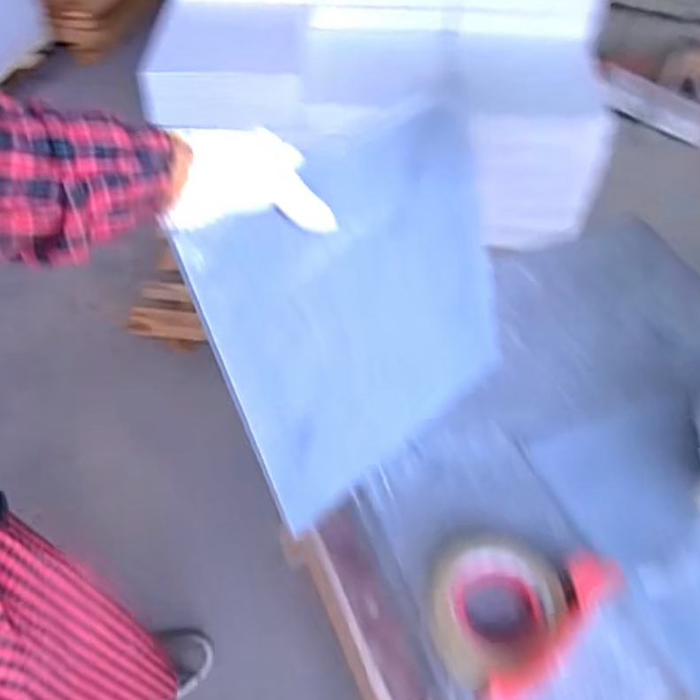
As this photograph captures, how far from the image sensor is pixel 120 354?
4.802 ft

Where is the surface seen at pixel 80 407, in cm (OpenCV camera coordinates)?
(-54.7, 11.7, 138.8)

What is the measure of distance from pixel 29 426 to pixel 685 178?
1.82 m

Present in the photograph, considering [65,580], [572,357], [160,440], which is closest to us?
[65,580]

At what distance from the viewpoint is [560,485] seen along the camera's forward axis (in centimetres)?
65.0

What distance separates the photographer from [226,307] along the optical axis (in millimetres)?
502

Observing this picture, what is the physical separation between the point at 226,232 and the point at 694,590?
1.564ft

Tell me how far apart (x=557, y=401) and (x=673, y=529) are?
0.17 metres

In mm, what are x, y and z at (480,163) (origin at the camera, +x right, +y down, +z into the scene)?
(267, -384, 1441)

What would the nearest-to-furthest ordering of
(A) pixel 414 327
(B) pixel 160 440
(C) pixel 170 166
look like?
(C) pixel 170 166
(A) pixel 414 327
(B) pixel 160 440

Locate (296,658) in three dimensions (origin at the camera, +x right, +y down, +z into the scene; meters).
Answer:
(-0.090, 0.521, 1.161)

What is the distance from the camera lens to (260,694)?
3.681ft

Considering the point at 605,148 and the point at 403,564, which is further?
the point at 605,148

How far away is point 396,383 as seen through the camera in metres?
0.66

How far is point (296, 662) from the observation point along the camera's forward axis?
3.800ft

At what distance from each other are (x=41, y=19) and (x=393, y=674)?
232.4cm

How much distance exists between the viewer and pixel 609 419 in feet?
2.35

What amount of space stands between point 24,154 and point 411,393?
412mm

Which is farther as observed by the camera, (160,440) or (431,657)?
(160,440)

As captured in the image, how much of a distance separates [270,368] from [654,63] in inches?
79.20

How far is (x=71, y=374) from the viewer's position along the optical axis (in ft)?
4.67

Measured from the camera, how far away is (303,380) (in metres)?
0.58

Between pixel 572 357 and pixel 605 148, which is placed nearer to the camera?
pixel 572 357
